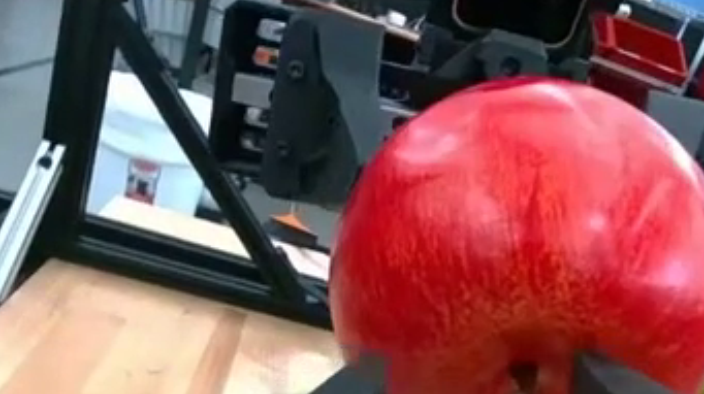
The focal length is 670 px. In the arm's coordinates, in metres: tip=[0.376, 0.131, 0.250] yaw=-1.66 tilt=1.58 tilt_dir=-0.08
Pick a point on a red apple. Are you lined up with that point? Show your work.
Red apple: at (529, 250)
Where the gripper would land if lowered straight down: (476, 375)
Offset right in the image ≈ 0.002 m
Offset up in the image ≈ 0.005 m
Image right, in the arm's axes = (cos(yaw), sin(yaw)) = (cos(-1.66), sin(-1.66)) = (-0.089, -0.996)
Image up, in the arm's axes = (-sin(yaw), cos(yaw)) = (0.996, -0.089)
Move = offset right · image right + offset up · image up = 0.002 · (-0.089, -0.996) + 0.005 · (0.996, -0.089) = (0.005, -0.002) m
Target = tip + move = (0.376, 0.131) + (0.005, -0.002) = (0.381, 0.129) m
Length of the move = √(0.005² + (-0.002)²) = 0.005 m
Lined up (within 0.02 m)? 0.005 < 0.02, so yes
